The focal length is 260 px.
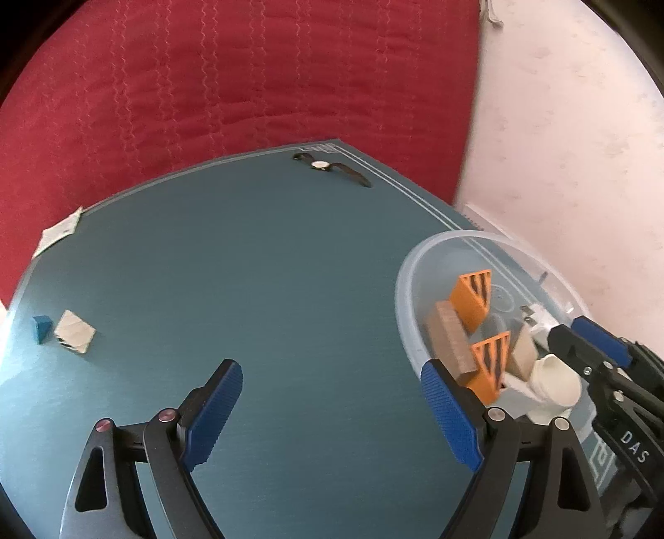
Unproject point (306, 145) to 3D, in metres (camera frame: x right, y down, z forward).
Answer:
(-0.062, -0.330, 0.510)

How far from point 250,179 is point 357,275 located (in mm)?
268

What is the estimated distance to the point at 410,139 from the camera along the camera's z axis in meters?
0.617

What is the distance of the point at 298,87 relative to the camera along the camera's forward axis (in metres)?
0.426

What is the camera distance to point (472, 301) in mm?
181

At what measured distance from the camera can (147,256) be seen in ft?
0.799

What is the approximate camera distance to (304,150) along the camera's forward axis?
1.578ft

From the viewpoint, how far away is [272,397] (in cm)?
15.3

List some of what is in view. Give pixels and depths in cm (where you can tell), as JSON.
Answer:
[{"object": "pale wooden block", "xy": [74, 331]}, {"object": "bowl", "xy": [408, 265], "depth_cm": 19.2}, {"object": "paper slip", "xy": [58, 232]}, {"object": "blue block", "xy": [41, 327]}, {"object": "red quilted cover", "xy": [249, 83], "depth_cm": 38.0}, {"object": "wristwatch", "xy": [330, 168], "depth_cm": 39.8}]

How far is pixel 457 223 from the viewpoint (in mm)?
308

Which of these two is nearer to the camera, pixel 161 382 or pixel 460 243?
pixel 161 382

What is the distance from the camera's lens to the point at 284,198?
12.92 inches

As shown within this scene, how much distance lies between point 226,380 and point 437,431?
0.432ft

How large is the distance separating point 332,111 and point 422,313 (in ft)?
1.793

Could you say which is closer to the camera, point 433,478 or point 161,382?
point 433,478

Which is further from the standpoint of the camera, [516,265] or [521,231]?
[521,231]

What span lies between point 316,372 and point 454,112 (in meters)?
0.854

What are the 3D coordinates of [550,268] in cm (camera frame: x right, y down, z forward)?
(24.4, -2.6, 21.1)
